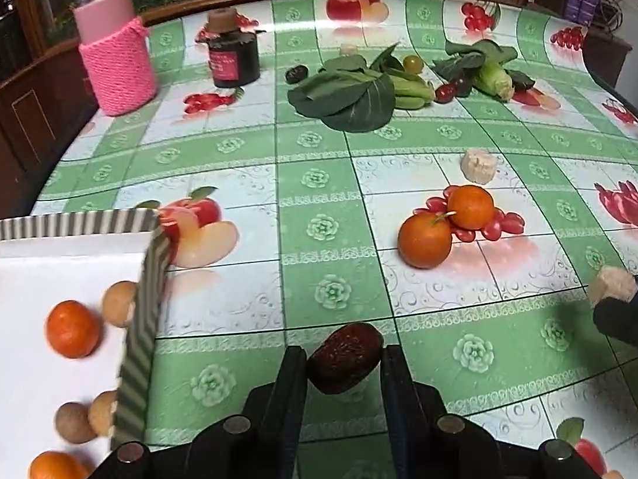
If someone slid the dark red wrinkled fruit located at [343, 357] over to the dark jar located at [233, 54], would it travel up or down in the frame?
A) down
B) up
B)
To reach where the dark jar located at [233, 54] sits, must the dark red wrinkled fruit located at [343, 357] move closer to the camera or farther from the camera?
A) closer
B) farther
B)
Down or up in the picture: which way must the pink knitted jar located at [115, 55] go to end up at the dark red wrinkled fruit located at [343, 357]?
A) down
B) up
A)
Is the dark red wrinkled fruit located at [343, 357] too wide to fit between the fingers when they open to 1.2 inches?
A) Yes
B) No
B)
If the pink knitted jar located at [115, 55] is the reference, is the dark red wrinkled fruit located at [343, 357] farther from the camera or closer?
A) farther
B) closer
B)
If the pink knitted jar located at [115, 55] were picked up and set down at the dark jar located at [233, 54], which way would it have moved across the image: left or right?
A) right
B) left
A)
